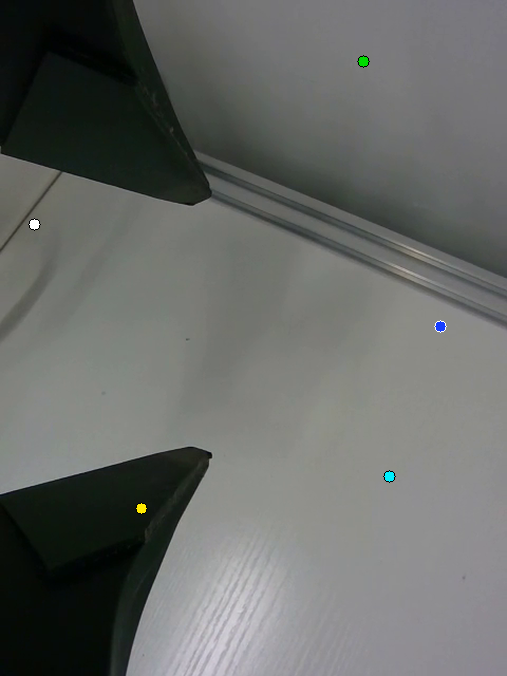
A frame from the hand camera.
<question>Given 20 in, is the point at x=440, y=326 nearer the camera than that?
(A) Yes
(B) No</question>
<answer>A</answer>
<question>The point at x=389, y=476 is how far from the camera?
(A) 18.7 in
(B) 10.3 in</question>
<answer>B</answer>
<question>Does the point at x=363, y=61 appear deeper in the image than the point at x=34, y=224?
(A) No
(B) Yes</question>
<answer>A</answer>
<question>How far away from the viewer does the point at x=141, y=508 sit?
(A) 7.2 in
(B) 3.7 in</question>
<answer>B</answer>
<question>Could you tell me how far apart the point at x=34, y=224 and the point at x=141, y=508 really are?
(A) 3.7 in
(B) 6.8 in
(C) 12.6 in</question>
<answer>C</answer>
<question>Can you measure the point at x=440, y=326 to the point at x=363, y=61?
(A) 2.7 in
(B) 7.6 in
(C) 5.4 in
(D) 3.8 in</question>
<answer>B</answer>
